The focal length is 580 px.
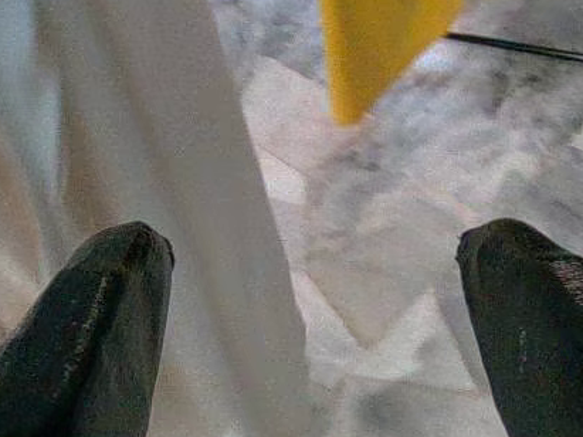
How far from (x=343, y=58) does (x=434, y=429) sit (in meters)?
0.511

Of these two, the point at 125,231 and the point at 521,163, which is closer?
the point at 125,231

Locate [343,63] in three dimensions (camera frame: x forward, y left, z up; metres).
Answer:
(0.798, -0.074, 0.218)

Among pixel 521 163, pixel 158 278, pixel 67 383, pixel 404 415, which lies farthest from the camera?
pixel 521 163

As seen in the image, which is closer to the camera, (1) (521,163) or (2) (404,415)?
(2) (404,415)

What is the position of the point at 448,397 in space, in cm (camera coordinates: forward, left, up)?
(75.0, -21.0, -23.8)

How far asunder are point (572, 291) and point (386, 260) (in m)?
0.825

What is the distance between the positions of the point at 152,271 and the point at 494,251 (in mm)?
52

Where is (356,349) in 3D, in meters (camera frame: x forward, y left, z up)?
(0.803, -0.093, -0.185)

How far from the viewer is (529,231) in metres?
0.084

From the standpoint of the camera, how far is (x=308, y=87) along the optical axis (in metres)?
1.149

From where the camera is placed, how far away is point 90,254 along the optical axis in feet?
0.283

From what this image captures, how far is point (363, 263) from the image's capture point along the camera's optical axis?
2.903 ft

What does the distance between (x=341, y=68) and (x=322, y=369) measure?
16.63 inches

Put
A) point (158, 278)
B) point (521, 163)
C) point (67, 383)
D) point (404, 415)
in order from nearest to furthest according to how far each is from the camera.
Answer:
point (67, 383) < point (158, 278) < point (404, 415) < point (521, 163)

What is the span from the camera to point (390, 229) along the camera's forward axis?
0.917 m

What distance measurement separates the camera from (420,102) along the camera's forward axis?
1.092 meters

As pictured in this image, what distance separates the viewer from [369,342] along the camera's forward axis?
0.809m

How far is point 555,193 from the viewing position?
0.928 m

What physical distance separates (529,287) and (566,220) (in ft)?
3.002

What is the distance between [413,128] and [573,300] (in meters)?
1.016

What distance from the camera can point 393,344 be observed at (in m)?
0.804
